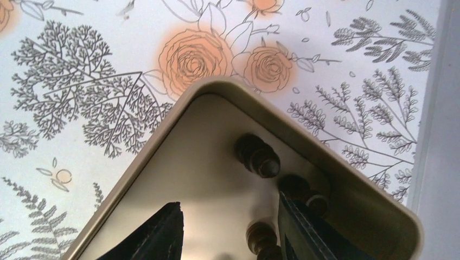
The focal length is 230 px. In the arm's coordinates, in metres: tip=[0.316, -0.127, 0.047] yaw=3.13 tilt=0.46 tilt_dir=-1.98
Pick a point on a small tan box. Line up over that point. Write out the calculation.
Small tan box: pixel (186, 170)
Going straight down, the gripper lands at: (225, 192)
Error right in the image ≈ -0.020 m
Error up in the image ≈ 0.014 m
Image right, in the arm's axes = (cos(yaw), sin(yaw)) = (cos(3.13), sin(3.13)) = (-1.000, 0.012)
Image up, in the arm's axes = (-sin(yaw), cos(yaw)) = (-0.012, -1.000)
Move = error right · image right + error up · image up = -0.020 · (-1.000, 0.012) + 0.014 · (-0.012, -1.000) = (0.020, -0.014) m
Target = tip + move = (0.316, -0.127) + (0.020, -0.014) = (0.336, -0.141) m
Distance to move = √(0.020² + (-0.014)²) = 0.024 m
Lined up already (within 0.02 m)? 0.024 ≥ 0.02, so no
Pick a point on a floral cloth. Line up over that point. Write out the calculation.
Floral cloth: pixel (104, 59)
Going straight down, the gripper lands at: (225, 192)
Error right in the image ≈ -0.062 m
Error up in the image ≈ 0.072 m
Image right, in the arm's axes = (cos(yaw), sin(yaw)) = (cos(3.13), sin(3.13)) = (-1.000, 0.012)
Image up, in the arm's axes = (-sin(yaw), cos(yaw)) = (-0.012, -1.000)
Move = error right · image right + error up · image up = -0.062 · (-1.000, 0.012) + 0.072 · (-0.012, -1.000) = (0.061, -0.073) m
Target = tip + move = (0.316, -0.127) + (0.061, -0.073) = (0.377, -0.200) m
Distance to move = √(0.061² + (-0.073)²) = 0.095 m
Lined up already (within 0.02 m)? 0.095 ≥ 0.02, so no
